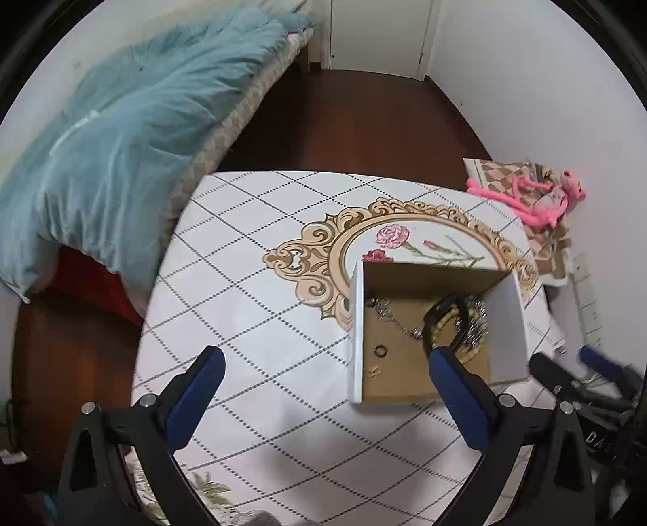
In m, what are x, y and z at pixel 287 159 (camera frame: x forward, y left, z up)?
(1.021, 0.171, 0.518)

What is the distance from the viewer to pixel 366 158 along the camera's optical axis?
103.9cm

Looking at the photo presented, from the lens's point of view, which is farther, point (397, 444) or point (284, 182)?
point (284, 182)

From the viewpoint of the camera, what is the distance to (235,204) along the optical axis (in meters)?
0.330

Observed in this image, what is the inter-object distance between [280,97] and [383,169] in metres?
0.971

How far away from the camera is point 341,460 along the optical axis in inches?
7.79

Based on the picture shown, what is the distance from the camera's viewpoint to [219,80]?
0.375 m

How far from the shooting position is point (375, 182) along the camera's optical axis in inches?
13.97

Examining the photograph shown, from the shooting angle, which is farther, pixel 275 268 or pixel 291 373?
pixel 275 268

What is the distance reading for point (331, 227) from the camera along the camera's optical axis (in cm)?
31.6

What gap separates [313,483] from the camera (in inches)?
7.30

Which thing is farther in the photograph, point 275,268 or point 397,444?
point 275,268

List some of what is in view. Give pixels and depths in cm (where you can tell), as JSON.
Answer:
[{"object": "bead bracelet", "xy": [445, 328]}, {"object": "cloth", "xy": [259, 308], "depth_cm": 26.7}, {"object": "small ring", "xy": [380, 351]}, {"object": "box", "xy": [358, 332], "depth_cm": 18.6}, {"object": "chain", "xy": [394, 320]}]

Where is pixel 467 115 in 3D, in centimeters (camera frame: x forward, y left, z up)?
(115.5, -91.3, 102.6)

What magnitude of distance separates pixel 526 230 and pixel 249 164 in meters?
1.135

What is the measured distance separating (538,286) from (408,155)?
99.3cm

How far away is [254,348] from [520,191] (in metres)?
0.995

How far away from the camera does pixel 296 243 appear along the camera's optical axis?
0.304m
